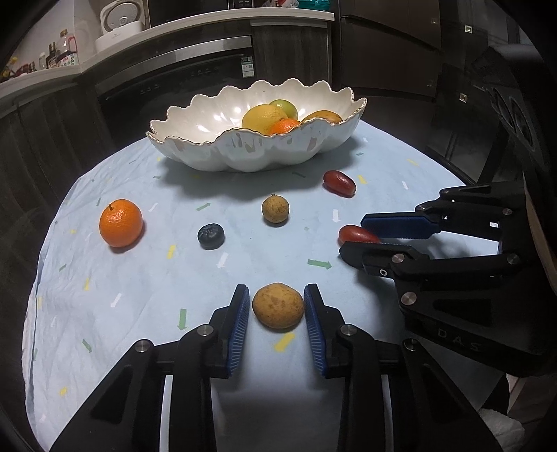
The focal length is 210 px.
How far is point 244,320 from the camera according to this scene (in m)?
0.106

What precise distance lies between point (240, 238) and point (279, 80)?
793mm

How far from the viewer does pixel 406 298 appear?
74mm

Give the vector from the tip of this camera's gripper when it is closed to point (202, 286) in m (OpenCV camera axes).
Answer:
(-0.049, 0.000, 0.006)

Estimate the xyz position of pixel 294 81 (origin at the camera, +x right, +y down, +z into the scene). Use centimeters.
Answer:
(3.3, -28.1, 31.4)

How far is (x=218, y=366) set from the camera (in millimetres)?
63

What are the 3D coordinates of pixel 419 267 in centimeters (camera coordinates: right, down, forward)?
(6.5, 1.5, 8.1)

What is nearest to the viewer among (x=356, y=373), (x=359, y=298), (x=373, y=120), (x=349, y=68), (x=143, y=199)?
(x=356, y=373)

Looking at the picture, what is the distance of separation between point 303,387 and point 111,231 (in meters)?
0.187

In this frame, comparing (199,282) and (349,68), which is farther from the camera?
(349,68)

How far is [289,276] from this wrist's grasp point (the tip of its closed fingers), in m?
0.014

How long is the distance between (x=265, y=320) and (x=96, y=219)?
25.0cm

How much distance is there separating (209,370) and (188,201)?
17.5cm

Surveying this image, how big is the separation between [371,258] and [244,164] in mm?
134

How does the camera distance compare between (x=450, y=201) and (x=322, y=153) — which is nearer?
(x=450, y=201)

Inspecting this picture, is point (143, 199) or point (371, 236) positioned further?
point (143, 199)

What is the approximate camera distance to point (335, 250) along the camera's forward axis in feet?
0.486

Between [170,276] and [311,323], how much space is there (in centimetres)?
10.7

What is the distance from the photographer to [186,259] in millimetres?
154

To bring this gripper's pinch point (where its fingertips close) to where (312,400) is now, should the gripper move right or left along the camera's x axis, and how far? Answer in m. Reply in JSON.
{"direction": "right", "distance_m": 0.019}

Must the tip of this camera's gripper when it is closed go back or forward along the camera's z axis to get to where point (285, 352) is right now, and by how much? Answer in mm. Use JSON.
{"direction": "back", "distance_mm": 27}

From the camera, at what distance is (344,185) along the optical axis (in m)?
0.182

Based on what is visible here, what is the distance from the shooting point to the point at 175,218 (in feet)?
0.616

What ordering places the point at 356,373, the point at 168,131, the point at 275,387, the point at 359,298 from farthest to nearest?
the point at 168,131, the point at 359,298, the point at 275,387, the point at 356,373

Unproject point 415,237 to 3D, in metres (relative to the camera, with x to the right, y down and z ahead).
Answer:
(0.093, 0.001, 0.121)

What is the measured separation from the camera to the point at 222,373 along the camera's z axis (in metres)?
0.064

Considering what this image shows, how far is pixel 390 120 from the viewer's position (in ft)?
2.719
